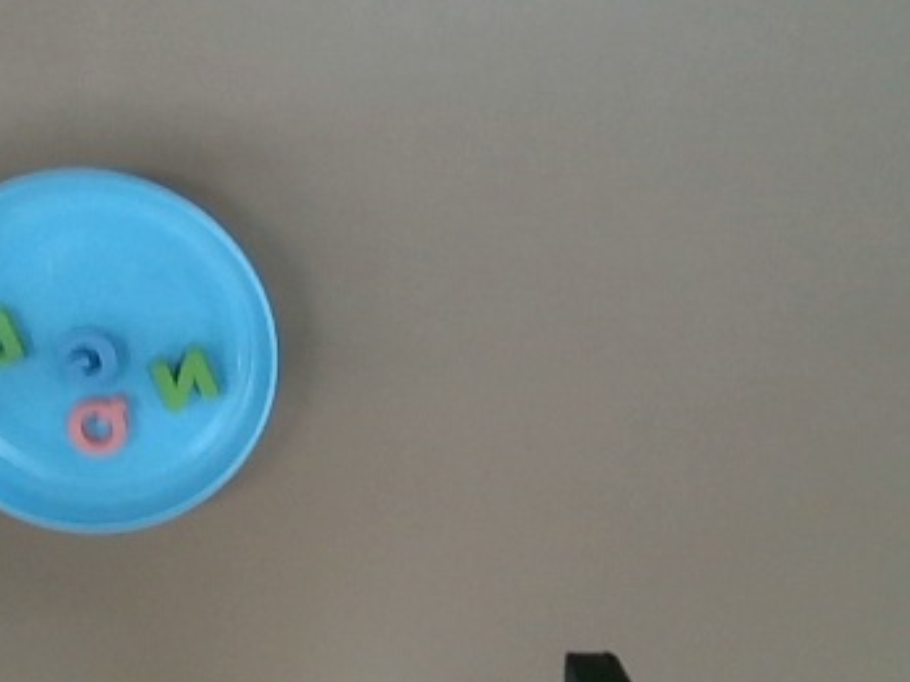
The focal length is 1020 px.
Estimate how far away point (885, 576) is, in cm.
60.9
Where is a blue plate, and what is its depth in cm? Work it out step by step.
Pixel: (84, 327)
Opposite edges: (87, 171), (87, 531)
Apparent span = 531 - 171 = 360 px
Physical span ~ 19.8 cm
Depth = focal length * physical span / apparent span = 1020 * 19.8 / 360 = 56.1 cm
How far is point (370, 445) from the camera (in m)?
0.575
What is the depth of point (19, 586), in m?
0.590
